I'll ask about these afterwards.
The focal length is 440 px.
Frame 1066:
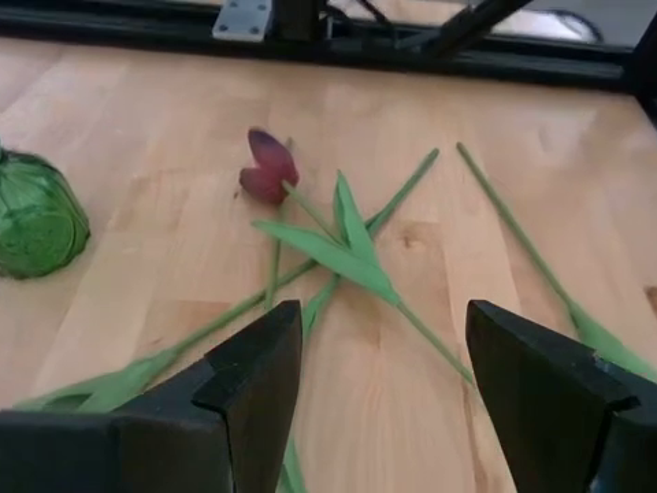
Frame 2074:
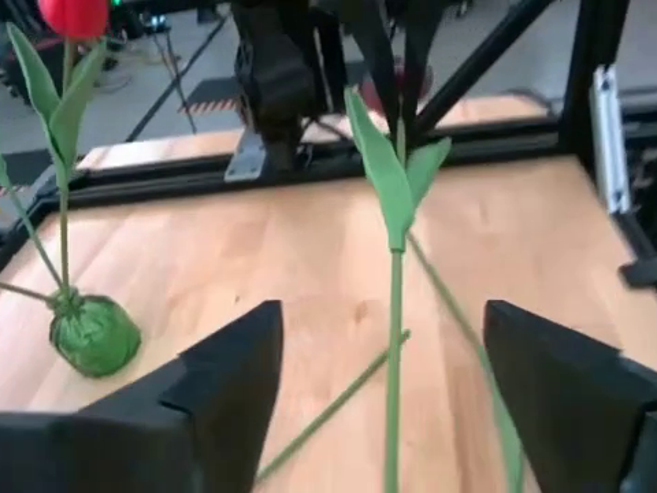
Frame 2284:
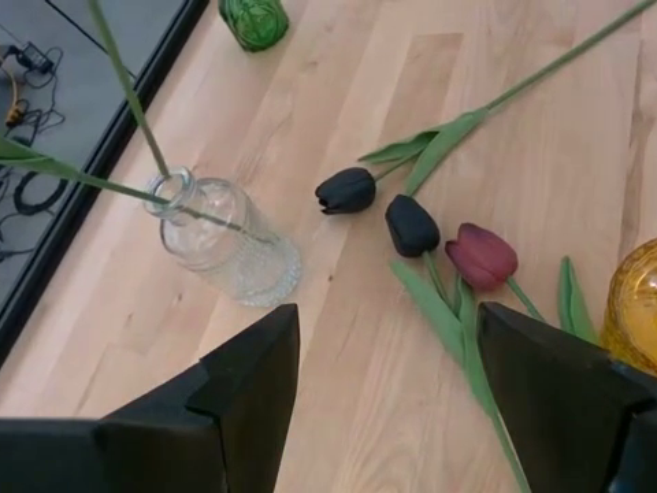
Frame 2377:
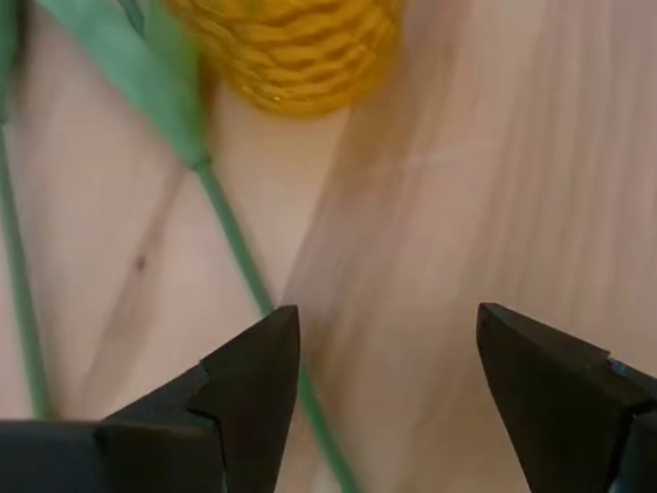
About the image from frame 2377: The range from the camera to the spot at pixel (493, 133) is 143 mm.
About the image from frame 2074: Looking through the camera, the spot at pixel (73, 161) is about 319 mm away.
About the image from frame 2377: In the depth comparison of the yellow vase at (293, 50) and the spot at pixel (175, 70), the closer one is the yellow vase at (293, 50).
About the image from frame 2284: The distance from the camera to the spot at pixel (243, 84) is 498 mm.
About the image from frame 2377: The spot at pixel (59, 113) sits 155 mm from the camera.
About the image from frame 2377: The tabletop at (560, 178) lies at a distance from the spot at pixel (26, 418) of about 184 mm.
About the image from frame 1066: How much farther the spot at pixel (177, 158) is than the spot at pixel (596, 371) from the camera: 292 mm.
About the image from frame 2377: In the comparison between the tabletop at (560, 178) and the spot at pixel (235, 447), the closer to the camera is the spot at pixel (235, 447).
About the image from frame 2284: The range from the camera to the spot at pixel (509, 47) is 400 mm.
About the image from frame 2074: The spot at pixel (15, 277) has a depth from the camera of 565 mm.
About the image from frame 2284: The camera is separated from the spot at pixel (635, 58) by 353 mm.
